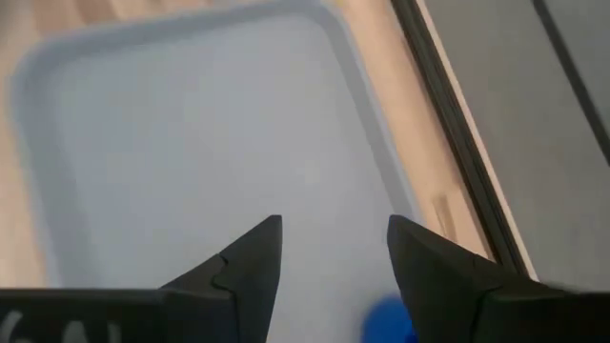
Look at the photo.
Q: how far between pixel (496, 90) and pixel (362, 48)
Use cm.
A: 132.0 centimetres
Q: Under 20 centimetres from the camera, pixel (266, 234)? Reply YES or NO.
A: YES
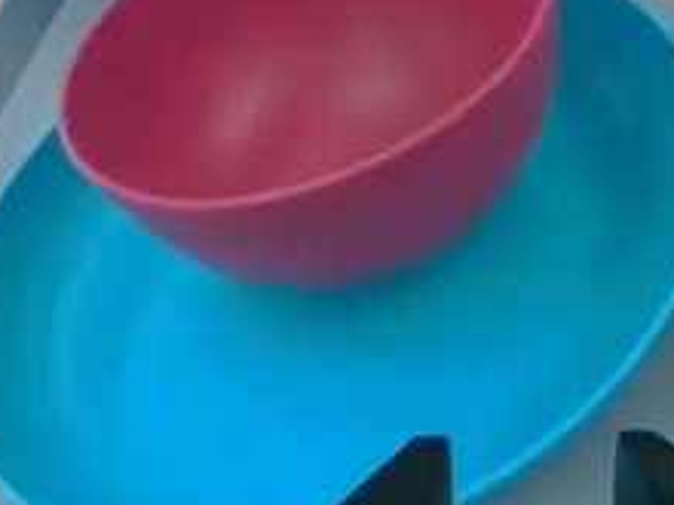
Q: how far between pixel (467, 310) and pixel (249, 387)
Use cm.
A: 7.3 centimetres
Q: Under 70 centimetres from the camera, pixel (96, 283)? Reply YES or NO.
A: YES
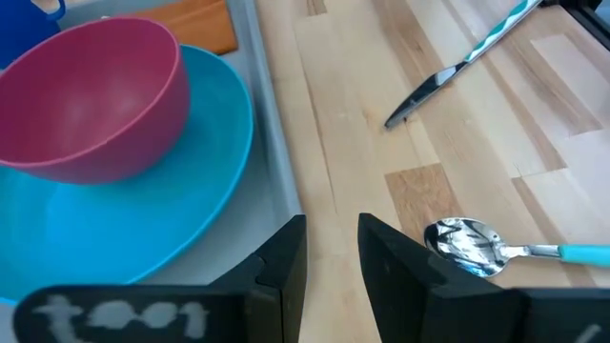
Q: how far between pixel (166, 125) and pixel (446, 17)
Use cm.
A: 31.2 centimetres
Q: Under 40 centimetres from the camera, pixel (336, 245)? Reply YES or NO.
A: YES
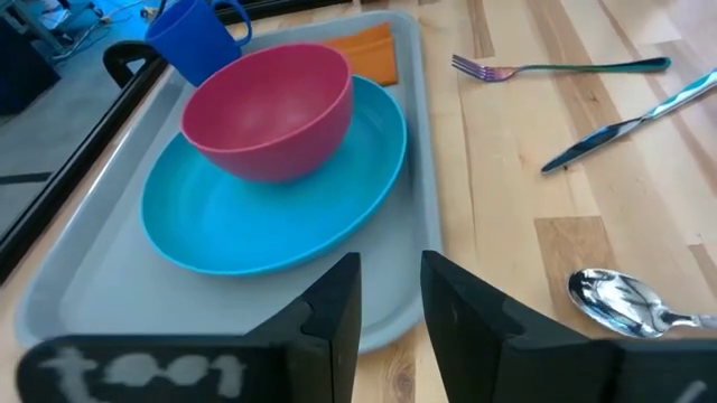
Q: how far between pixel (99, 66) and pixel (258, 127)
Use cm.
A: 333.6 centimetres
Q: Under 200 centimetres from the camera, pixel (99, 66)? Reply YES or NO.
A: NO
